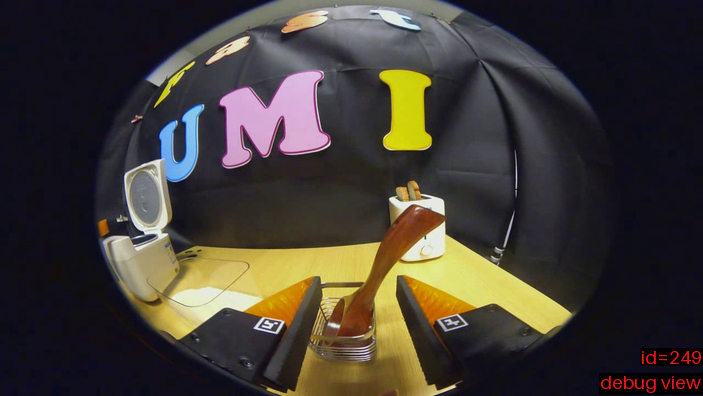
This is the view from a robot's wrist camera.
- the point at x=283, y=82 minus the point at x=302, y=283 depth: 10.8 inches.
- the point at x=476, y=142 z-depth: 17.9 inches.
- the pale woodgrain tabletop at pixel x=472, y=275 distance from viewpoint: 11.2 inches.
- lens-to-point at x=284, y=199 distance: 20.4 inches.
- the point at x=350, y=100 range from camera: 17.4 inches.
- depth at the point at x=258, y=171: 18.7 inches.
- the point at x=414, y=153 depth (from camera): 19.9 inches.
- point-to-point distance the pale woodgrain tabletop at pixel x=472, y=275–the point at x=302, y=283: 13.8 inches.
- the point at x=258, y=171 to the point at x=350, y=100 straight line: 14.5 inches.
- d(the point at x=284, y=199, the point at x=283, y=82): 17.2 inches.
